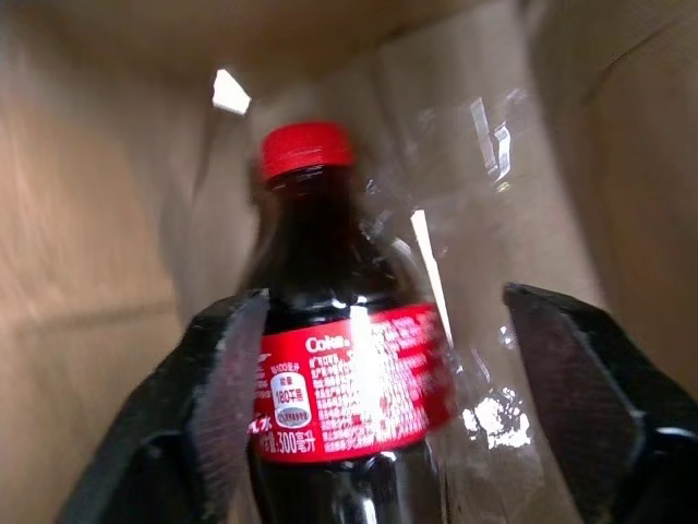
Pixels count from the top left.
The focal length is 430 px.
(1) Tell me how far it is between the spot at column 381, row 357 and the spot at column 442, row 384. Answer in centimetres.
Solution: approx. 2 cm
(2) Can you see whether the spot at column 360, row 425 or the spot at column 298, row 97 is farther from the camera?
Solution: the spot at column 298, row 97
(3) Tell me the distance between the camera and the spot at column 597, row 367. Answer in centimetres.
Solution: approx. 7 cm
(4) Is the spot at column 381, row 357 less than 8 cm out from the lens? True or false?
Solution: false
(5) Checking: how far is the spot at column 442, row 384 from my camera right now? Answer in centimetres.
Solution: approx. 11 cm
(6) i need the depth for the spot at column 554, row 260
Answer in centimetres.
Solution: approx. 14 cm
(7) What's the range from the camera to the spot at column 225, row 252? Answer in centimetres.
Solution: approx. 15 cm
